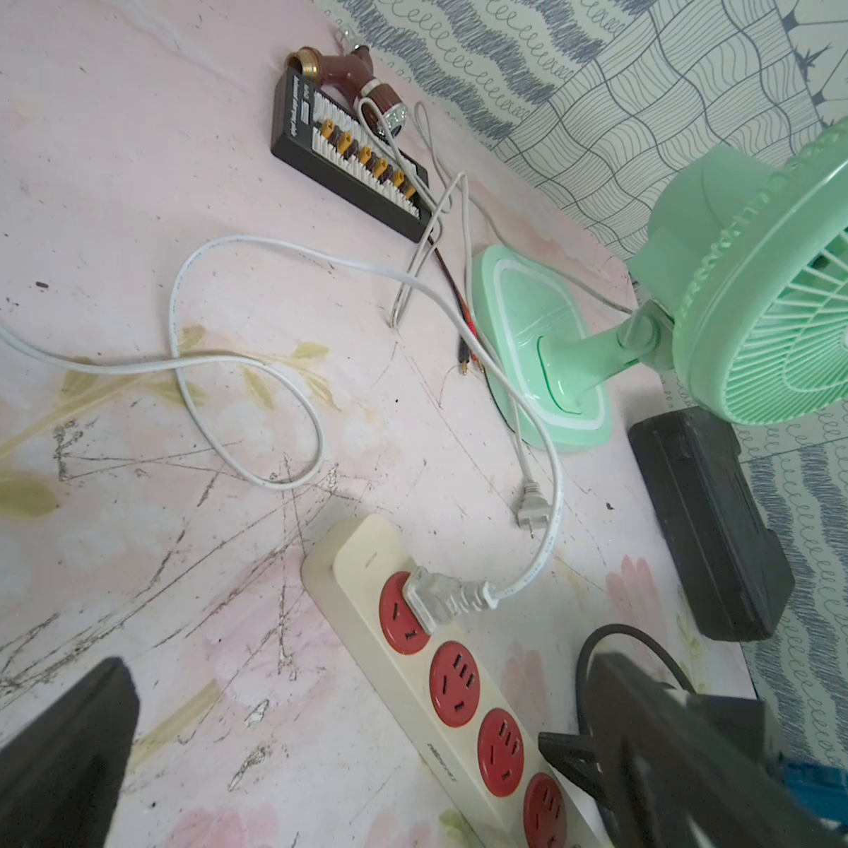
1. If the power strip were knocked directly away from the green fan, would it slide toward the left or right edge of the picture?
left
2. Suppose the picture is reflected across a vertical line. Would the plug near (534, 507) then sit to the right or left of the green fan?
right
